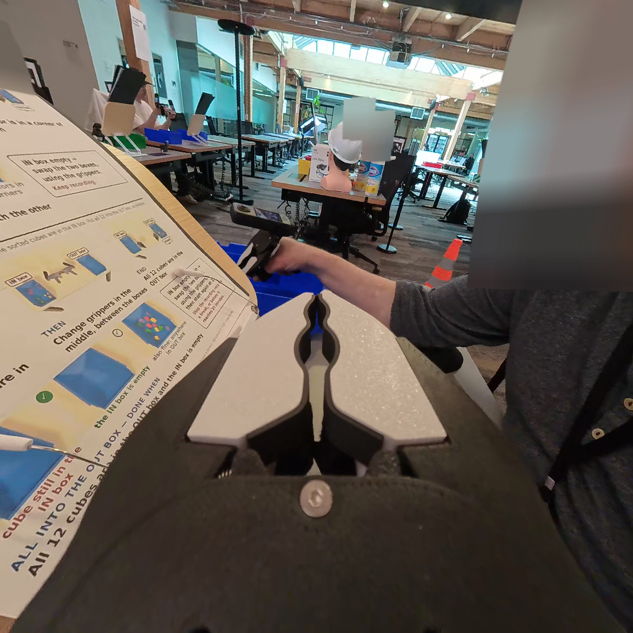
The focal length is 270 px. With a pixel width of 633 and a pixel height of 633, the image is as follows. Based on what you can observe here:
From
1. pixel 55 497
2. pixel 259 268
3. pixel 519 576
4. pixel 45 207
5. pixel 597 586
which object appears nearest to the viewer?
pixel 519 576

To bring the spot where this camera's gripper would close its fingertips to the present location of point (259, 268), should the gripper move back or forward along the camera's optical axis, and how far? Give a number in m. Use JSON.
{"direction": "forward", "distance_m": 0.403}

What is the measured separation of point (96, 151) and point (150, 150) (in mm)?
2927

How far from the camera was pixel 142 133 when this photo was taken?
2758mm

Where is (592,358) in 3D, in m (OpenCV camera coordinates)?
(0.291, 0.045, 0.280)

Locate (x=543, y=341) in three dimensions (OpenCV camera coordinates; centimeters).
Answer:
(29.2, 3.2, 34.1)

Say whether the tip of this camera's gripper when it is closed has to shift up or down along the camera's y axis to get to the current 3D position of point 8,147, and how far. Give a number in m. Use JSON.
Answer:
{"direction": "up", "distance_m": 0.112}

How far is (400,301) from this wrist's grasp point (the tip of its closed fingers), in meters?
0.448

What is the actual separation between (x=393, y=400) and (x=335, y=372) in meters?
0.018

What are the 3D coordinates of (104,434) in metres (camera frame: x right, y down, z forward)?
(-0.126, 0.070, 0.157)

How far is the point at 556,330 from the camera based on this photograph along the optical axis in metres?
0.325

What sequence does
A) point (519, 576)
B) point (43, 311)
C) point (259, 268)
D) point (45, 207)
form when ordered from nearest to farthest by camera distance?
point (519, 576) → point (43, 311) → point (45, 207) → point (259, 268)

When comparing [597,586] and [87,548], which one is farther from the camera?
[597,586]

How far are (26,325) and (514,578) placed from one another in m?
0.229

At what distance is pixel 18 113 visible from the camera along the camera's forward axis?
214 mm

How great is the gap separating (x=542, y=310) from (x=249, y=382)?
417 mm

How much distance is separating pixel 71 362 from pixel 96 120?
143.82 inches

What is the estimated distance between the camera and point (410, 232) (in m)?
4.104

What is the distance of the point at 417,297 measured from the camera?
552 mm

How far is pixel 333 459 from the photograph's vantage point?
35.2cm

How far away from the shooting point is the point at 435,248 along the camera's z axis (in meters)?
3.640

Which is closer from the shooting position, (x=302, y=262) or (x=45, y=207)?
(x=45, y=207)

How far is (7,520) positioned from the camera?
11.6 centimetres

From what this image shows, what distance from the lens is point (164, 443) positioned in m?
0.062

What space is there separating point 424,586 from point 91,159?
0.356 meters

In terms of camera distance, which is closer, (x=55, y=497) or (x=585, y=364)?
(x=55, y=497)

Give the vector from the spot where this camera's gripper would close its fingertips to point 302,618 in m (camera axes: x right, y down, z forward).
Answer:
(-0.003, 0.052, -0.106)
